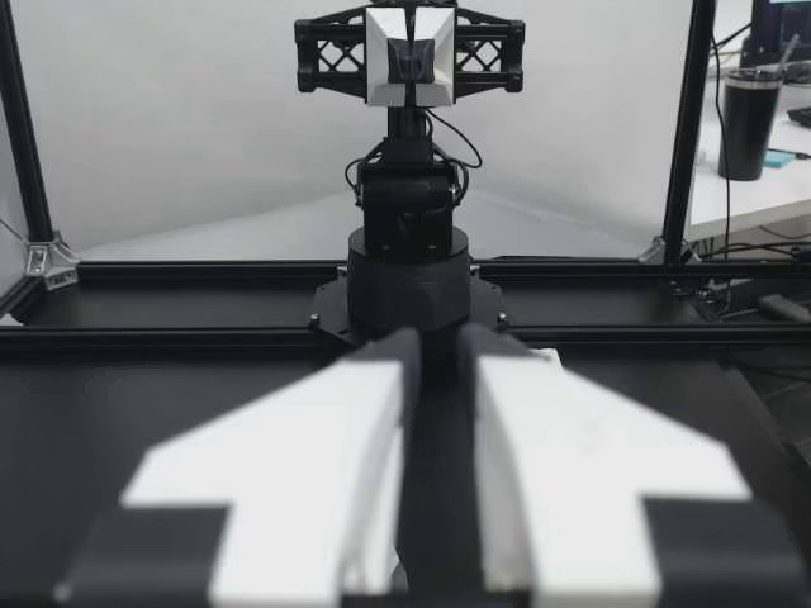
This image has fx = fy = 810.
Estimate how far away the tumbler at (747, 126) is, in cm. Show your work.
True size ~ 16.6 cm
Edges: (740, 182), (755, 67)
Apparent size = sqrt((755 - 740)**2 + (182 - 67)**2) = 116 px
Distance = focal length * true size / apparent size = 810 * 16.6 / 116 = 115.9 cm
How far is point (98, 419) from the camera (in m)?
0.646
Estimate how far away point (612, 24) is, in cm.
86.5
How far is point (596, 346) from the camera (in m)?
0.759
